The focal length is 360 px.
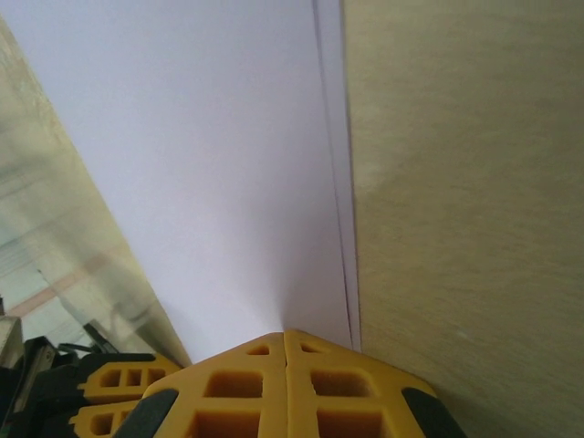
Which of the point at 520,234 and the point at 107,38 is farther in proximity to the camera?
the point at 107,38

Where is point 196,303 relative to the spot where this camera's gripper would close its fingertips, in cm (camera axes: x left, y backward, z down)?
(3.4, -3.4, -0.3)

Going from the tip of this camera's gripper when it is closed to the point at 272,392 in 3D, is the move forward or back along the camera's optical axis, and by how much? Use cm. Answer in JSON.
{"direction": "back", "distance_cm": 3.1}

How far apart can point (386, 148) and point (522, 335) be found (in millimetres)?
27

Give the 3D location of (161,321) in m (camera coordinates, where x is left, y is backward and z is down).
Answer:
(0.067, -0.188, 0.055)

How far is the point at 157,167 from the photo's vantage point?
0.091 m

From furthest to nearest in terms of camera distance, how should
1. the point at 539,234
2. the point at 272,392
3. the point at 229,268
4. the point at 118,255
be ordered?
the point at 118,255, the point at 229,268, the point at 272,392, the point at 539,234

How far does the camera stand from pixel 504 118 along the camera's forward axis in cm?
3.2

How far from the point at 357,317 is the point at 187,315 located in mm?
98

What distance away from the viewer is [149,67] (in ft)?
0.227

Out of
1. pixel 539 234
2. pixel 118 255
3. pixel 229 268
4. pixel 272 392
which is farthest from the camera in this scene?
pixel 118 255

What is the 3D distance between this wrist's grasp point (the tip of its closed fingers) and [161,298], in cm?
9.0

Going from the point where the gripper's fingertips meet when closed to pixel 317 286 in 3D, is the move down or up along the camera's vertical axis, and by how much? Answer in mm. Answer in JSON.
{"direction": "up", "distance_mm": 20}

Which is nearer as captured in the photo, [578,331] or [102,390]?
[578,331]

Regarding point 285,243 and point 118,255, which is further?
point 118,255

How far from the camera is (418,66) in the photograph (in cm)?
3.5

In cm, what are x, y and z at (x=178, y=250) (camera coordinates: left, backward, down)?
(3.5, -11.2, 1.0)

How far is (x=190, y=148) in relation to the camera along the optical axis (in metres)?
0.075

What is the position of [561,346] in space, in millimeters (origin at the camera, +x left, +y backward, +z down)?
(-30, -40, 14)

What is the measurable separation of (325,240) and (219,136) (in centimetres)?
2.7

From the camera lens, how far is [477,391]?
0.054 meters

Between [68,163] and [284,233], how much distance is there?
0.126 metres

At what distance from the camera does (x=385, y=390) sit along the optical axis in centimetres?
6.3

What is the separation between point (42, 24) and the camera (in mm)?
95

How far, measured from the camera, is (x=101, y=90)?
0.294 feet

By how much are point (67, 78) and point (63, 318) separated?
0.741 m
